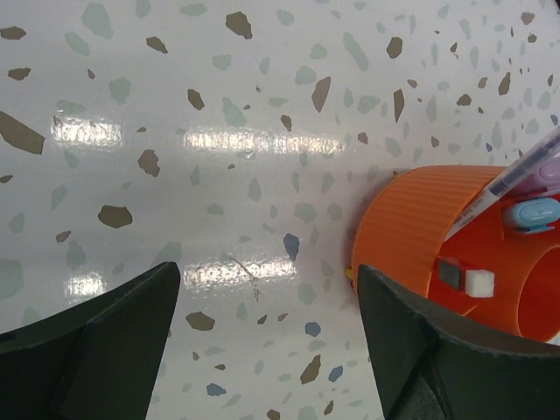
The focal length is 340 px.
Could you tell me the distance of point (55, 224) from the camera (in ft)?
0.64

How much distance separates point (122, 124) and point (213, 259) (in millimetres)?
103

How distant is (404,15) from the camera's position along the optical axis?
0.28 metres

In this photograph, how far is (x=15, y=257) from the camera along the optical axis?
189 millimetres

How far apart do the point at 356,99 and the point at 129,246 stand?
0.642 ft

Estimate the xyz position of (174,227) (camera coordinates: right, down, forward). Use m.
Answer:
(-0.073, 0.010, 0.223)

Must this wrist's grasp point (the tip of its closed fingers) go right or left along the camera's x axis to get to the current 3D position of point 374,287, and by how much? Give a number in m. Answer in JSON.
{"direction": "right", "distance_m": 0.040}

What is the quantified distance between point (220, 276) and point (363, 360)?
157 mm

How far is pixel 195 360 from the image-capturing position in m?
0.24

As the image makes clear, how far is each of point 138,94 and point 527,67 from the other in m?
0.37

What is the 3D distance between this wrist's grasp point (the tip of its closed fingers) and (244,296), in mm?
109

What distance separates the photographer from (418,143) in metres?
0.30

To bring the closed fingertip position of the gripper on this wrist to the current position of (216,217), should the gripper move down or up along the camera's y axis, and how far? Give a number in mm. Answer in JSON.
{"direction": "up", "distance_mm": 21}

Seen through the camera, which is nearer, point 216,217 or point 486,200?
point 486,200

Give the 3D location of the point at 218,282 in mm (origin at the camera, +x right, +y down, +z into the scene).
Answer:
(-47, 49, 239)

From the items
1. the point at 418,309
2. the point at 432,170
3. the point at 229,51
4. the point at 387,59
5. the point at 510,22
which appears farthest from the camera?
the point at 510,22

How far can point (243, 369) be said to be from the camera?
0.26 m

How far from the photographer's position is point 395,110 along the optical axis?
28.3cm

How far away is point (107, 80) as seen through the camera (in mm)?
197

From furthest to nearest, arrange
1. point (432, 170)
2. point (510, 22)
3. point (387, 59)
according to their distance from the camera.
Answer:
point (510, 22)
point (387, 59)
point (432, 170)

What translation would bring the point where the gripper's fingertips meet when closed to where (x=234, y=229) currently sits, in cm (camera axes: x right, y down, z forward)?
(-2.7, -1.3, 9.1)

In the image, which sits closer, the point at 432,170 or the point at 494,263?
the point at 494,263

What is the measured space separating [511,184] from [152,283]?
7.09 inches

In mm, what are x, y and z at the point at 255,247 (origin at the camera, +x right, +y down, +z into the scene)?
(-21, 25, 247)

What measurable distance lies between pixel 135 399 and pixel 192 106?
0.17 metres

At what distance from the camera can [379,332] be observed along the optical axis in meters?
0.11
